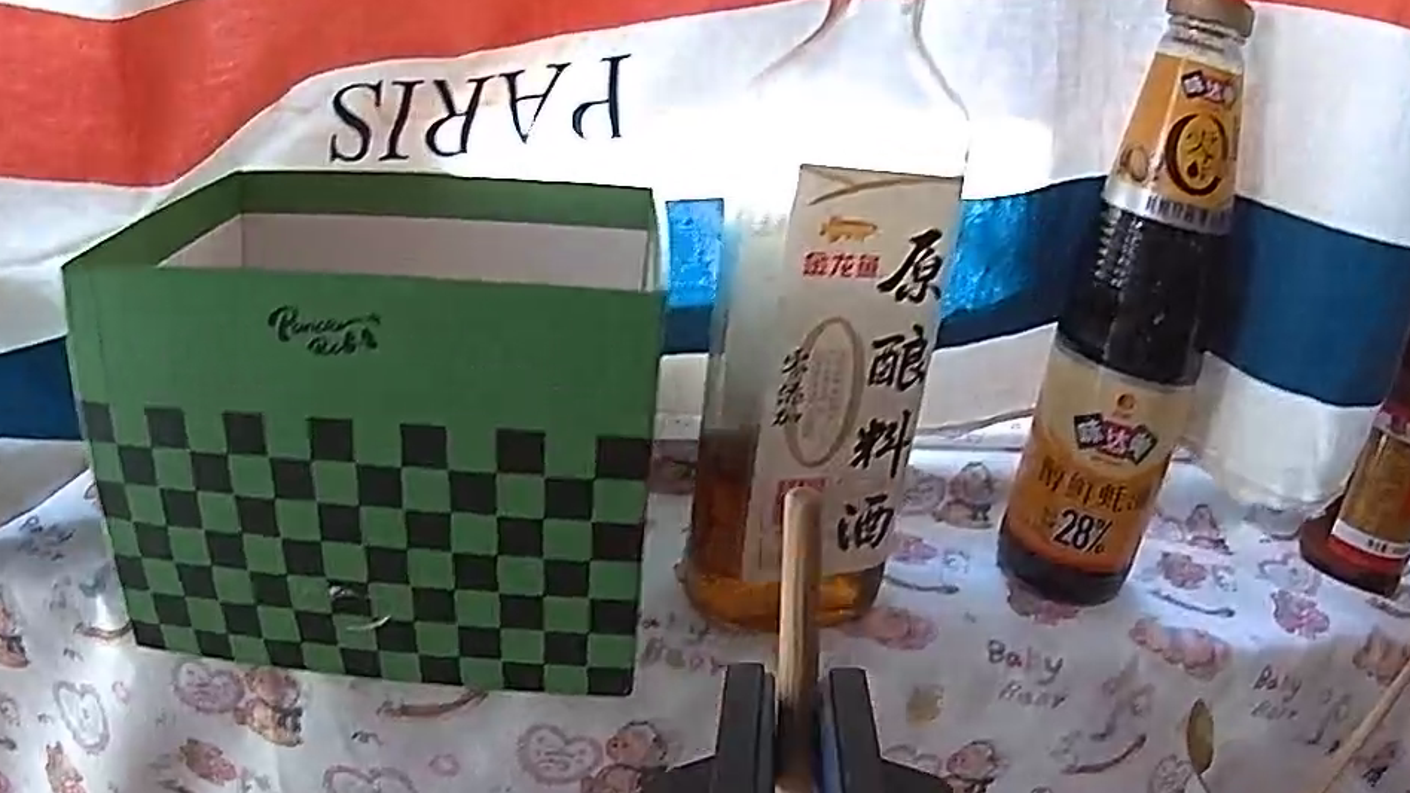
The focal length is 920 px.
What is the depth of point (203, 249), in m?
0.280
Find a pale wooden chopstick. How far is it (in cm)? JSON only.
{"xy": [793, 595], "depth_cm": 14.3}
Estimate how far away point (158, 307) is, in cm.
19.8
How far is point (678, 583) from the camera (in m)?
0.328
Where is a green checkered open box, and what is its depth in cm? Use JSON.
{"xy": [371, 432], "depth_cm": 22.3}
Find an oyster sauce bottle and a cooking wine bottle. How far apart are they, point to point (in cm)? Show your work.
Oyster sauce bottle: at (1144, 328), depth ≈ 31.0 cm
Cooking wine bottle: at (847, 298), depth ≈ 26.6 cm
Difference across the image ≈ 11.2 cm
Depth difference = 31.0 − 26.6 = 4.4 cm
Total distance = √(difference across the image² + depth difference²) = √(11.2² + 4.4²) = 12.0 cm
